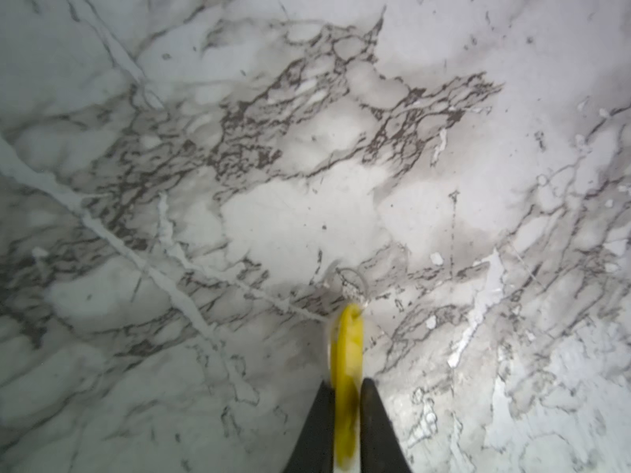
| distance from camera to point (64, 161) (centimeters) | 10.0 |
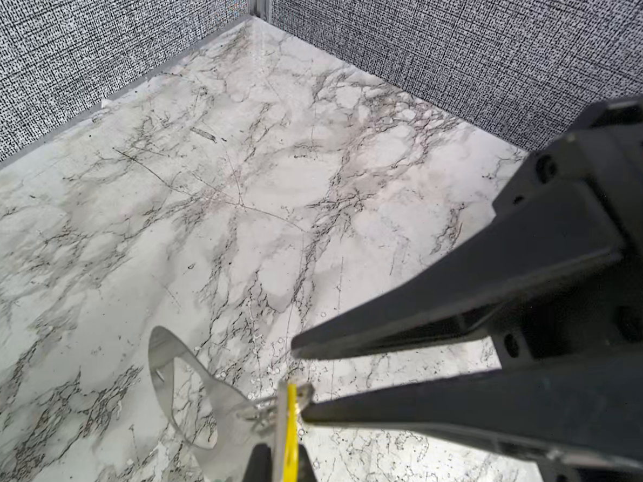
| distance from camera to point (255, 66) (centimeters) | 60.9 |
